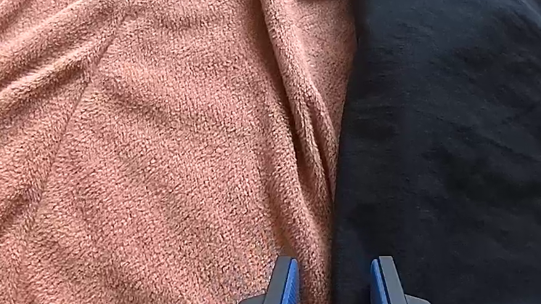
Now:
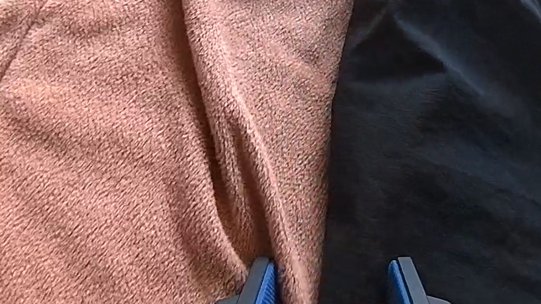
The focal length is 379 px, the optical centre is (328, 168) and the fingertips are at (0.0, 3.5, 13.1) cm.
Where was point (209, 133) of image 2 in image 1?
[290, 112]
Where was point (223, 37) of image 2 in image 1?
[298, 37]
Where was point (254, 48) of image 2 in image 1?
[322, 47]
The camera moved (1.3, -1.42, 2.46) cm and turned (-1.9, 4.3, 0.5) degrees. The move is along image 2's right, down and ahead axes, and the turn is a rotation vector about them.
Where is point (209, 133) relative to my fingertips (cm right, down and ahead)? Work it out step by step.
Same point in image 1: (290, 112)
Lens distortion: too large to triangulate
Depth ~ 11.8 cm
Right of the camera ~ -3.9 cm
Down from the camera ~ -1.1 cm
From the fingertips = (right, down, depth) - fingertips = (-3.9, -1.1, 11.8) - (0.0, 3.5, 13.1) = (-3.9, -4.6, -1.3) cm
Would closing now pinch that exact spot? no
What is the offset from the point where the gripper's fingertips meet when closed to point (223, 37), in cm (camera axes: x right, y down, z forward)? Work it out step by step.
Same point in image 1: (298, 37)
Lens distortion: too large to triangulate
Depth ~ 12.7 cm
Right of the camera ~ -3.8 cm
Down from the camera ~ -4.7 cm
From the fingertips = (right, down, depth) - fingertips = (-3.8, -4.7, 12.7) - (0.0, 3.5, 13.1) = (-3.8, -8.2, -0.4) cm
Would closing now pinch that exact spot? no
